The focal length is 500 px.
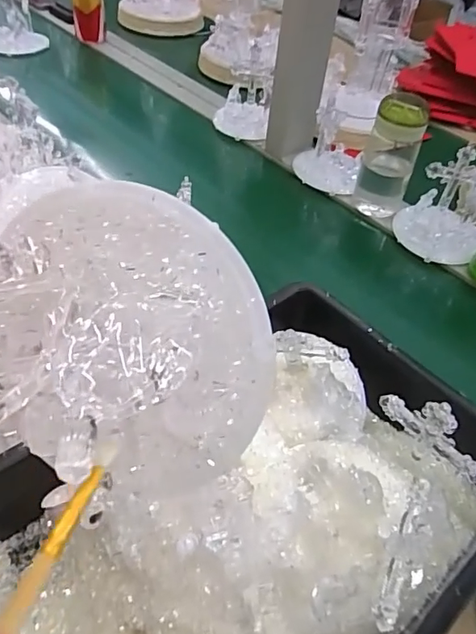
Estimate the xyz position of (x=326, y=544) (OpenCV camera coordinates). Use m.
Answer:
(0.062, 0.160, 0.357)

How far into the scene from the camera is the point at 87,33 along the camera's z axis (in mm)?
1131

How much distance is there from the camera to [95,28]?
44.40 inches

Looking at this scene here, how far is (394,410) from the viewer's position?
15.37 inches

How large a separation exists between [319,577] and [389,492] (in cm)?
7.6

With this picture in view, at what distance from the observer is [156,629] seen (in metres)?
0.326

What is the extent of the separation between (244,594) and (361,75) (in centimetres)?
91.1

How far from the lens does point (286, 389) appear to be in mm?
450

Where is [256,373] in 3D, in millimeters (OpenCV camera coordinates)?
(7, 21, 189)

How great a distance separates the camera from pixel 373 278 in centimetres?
85.7

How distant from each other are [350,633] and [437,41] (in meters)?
1.122

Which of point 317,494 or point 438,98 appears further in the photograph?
point 438,98

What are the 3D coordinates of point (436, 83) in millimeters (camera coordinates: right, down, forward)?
(422, -495, 1047)

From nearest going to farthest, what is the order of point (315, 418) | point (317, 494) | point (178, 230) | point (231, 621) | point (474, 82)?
point (178, 230) → point (231, 621) → point (317, 494) → point (315, 418) → point (474, 82)

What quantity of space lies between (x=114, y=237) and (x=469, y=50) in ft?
3.662

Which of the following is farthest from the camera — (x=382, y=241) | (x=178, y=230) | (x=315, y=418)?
(x=382, y=241)

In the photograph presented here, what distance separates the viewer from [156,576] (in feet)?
1.076

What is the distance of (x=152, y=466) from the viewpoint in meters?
0.209

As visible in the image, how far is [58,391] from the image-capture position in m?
0.203

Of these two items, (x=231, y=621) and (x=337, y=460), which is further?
(x=337, y=460)

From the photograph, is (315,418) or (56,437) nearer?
(56,437)

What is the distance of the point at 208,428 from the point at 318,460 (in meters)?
0.213

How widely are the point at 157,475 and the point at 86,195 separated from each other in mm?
116
